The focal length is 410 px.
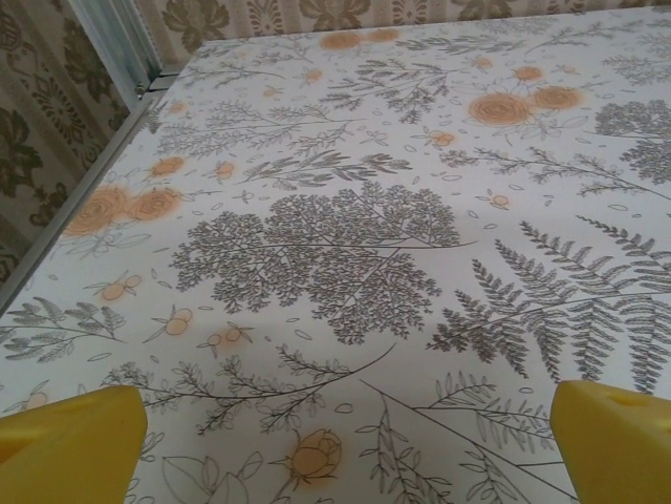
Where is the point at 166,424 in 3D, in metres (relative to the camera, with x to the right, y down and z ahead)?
(-0.072, 0.071, 0.168)

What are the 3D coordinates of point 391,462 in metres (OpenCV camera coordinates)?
(0.019, 0.077, 0.149)

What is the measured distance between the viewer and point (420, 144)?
26.9cm

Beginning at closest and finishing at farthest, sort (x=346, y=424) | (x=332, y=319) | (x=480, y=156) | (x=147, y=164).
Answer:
(x=346, y=424)
(x=332, y=319)
(x=480, y=156)
(x=147, y=164)

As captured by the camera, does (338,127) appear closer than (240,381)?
No

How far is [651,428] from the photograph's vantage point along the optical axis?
6.7 centimetres

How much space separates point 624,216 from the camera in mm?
209

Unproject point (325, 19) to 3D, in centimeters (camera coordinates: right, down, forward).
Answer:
(-1.3, -23.2, 40.3)

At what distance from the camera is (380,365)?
173mm

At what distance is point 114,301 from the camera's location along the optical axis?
213 mm

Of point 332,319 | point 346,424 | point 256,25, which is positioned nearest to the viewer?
point 346,424

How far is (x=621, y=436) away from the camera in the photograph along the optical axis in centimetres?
7.2

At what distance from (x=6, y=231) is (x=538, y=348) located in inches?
14.46

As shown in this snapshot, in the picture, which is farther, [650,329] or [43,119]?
[43,119]

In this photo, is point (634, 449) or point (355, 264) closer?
point (634, 449)

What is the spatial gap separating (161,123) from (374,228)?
21.4 centimetres

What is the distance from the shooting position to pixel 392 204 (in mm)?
236

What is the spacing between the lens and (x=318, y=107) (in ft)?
1.031

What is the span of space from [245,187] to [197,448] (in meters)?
0.157

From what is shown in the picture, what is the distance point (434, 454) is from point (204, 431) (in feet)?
0.297

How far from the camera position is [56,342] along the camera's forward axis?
0.659ft

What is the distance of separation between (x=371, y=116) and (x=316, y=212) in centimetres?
10.3

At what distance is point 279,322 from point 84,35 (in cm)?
37.5
